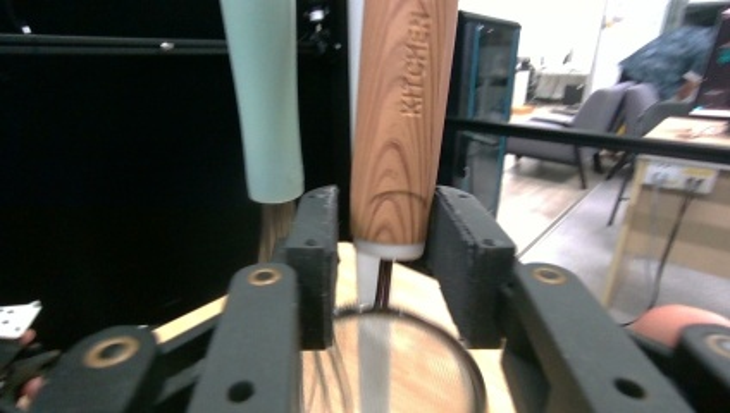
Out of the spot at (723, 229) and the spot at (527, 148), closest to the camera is the spot at (723, 229).
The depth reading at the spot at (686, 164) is 1.14 m.
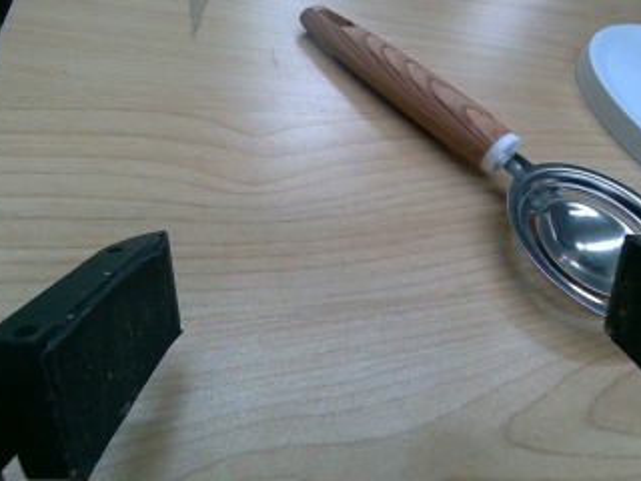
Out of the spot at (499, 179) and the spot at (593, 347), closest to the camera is the spot at (593, 347).
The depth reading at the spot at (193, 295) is 0.12 m.
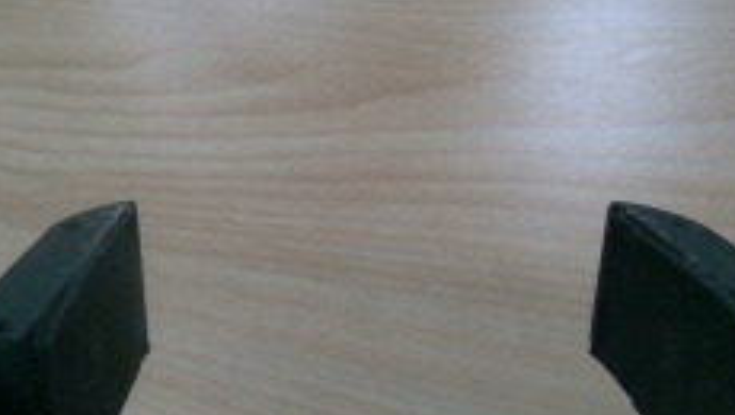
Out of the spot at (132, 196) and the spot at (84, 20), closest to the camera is the spot at (132, 196).
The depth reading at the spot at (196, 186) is 0.19 m.
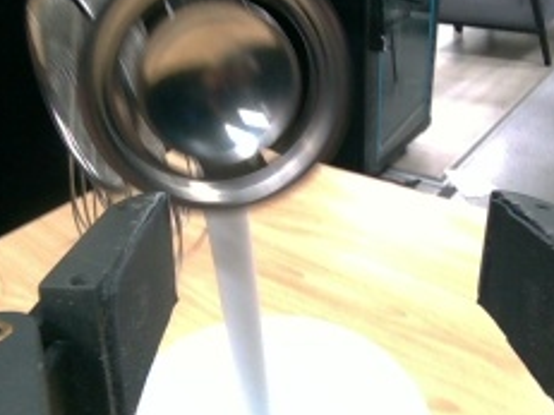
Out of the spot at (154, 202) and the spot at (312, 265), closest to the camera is the spot at (154, 202).
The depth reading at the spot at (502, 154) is 2.03 m.
